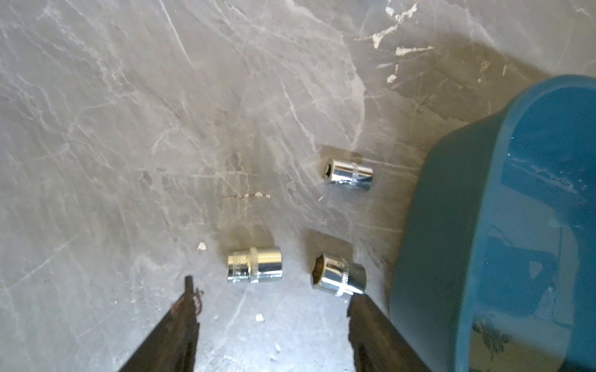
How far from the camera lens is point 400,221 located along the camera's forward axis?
17.8 centimetres

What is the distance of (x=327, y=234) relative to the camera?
16.6 cm

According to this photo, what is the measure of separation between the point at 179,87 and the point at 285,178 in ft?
0.267

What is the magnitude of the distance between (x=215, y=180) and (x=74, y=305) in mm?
93

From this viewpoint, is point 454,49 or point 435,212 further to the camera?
point 454,49

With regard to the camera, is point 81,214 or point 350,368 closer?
point 81,214

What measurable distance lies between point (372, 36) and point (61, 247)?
221 millimetres

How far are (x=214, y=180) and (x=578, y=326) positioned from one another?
0.251m

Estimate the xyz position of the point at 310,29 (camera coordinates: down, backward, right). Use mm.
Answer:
(-97, -167, 8)

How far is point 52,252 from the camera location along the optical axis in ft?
0.424

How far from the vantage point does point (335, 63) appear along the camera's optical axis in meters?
0.171

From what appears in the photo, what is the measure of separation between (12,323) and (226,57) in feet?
0.570

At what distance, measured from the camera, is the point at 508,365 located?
19.0 centimetres

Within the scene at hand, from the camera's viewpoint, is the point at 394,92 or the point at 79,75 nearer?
the point at 79,75

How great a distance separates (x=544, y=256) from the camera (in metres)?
0.199

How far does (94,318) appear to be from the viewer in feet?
0.440

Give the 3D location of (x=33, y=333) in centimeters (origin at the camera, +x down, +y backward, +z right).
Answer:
(6.9, -12.7, -13.3)

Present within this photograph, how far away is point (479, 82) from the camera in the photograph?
0.645 feet

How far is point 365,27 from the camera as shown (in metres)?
0.177

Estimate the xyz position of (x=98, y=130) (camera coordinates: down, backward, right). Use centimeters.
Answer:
(-2.9, -13.5, -11.2)

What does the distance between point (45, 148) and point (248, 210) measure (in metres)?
0.116
